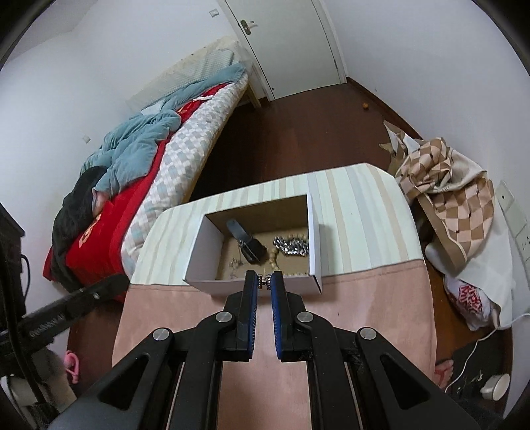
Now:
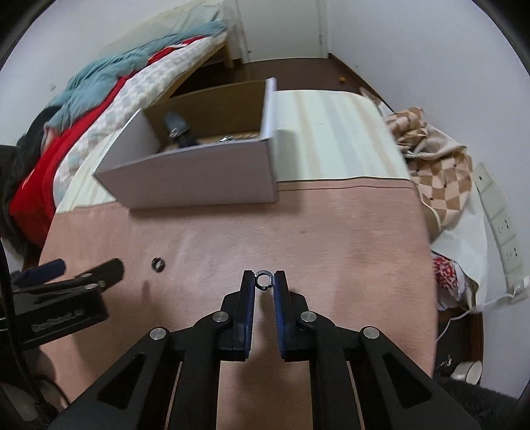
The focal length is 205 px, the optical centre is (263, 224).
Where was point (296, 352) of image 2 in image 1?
on the gripper
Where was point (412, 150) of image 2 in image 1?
[438, 184]
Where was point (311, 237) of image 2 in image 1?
[343, 317]
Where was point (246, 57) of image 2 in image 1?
[271, 94]
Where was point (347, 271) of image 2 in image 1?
hidden
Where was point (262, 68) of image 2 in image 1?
[288, 104]
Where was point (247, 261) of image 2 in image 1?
hidden
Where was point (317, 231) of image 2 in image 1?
[347, 313]
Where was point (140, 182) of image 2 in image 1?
[225, 287]
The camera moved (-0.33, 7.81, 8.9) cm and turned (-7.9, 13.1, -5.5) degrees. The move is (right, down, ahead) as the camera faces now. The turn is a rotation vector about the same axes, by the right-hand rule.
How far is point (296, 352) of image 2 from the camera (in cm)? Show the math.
Same point in image 1: it moves with the camera, so can't triangulate
Depth ≈ 6.1 cm
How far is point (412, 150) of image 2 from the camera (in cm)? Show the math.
Same point in image 1: (438, 184)
Lens distortion: too large to triangulate
Depth ≈ 47.0 cm
